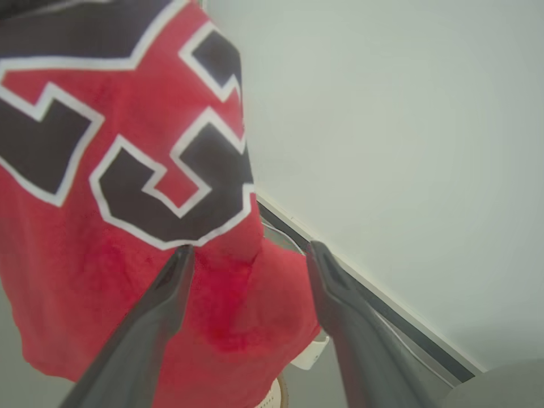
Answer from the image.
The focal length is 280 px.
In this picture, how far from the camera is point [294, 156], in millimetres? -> 695 millimetres
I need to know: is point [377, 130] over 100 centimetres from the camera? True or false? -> False
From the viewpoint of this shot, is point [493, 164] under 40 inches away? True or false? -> True
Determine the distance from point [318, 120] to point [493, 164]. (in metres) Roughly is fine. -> 0.31 metres
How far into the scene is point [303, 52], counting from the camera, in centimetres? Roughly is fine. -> 58 centimetres
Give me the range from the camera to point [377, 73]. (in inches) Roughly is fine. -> 20 inches
